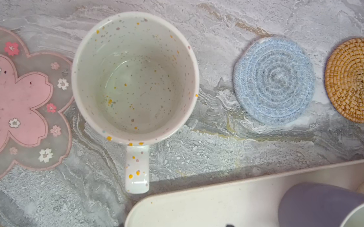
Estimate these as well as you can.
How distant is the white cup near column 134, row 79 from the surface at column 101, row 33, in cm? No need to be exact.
Close to 9 centimetres.
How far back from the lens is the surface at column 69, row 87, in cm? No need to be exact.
Somewhere near 24 centimetres.
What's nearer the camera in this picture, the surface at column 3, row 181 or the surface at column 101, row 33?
The surface at column 101, row 33 is the nearer one.
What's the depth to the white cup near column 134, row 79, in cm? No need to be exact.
Maybe 24 centimetres.
